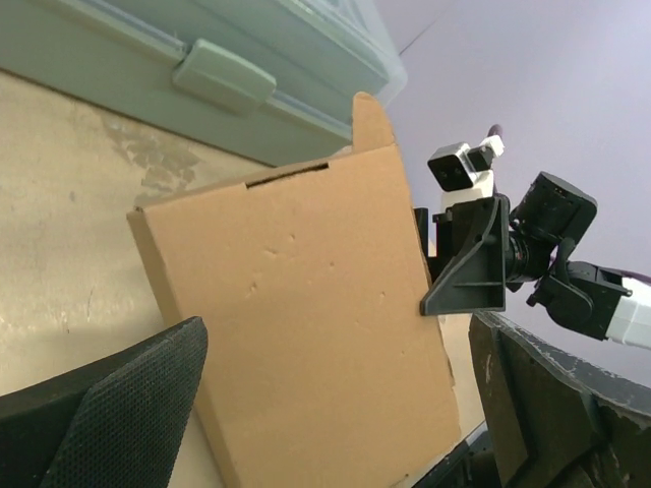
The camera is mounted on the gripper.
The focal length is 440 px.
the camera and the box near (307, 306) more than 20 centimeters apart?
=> yep
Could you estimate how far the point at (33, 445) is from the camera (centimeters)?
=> about 7.3 centimeters
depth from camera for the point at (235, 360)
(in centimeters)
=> about 27.7 centimeters
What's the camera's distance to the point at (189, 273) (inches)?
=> about 10.3 inches
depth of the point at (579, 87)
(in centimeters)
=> about 71.5 centimeters
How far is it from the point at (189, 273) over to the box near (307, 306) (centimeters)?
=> about 7.9 centimeters
